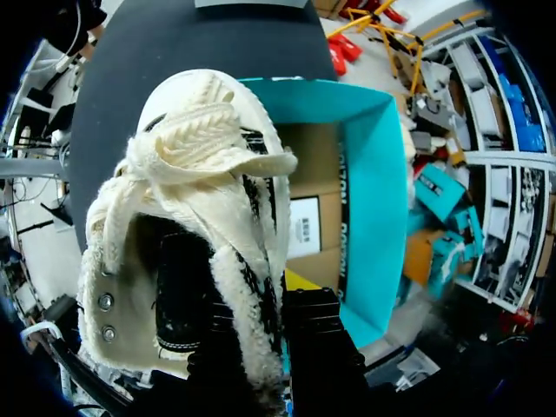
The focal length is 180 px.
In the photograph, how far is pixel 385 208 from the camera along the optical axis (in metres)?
0.24

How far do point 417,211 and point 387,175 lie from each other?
1.27m

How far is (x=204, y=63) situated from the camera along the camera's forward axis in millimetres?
265

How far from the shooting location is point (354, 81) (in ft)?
3.53

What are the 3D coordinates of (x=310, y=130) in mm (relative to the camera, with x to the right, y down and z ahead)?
(60, -141, 320)

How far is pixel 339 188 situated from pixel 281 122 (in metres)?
0.16

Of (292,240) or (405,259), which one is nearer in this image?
(292,240)

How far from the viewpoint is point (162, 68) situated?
9.65 inches

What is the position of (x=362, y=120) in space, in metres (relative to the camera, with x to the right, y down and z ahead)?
(0.137, -0.139, 0.253)

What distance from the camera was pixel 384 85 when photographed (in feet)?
3.71

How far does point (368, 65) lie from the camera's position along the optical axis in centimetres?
108.6

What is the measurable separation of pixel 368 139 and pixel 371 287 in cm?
25.3

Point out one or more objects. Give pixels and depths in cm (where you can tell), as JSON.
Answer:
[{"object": "shoe", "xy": [208, 199]}, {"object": "shoebox", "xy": [374, 174], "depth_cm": 25.2}]

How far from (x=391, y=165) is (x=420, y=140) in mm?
1355

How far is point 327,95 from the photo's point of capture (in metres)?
0.19

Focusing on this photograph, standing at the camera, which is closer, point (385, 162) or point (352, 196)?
point (385, 162)

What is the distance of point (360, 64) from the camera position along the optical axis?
1072mm

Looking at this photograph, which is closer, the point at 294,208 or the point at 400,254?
the point at 400,254
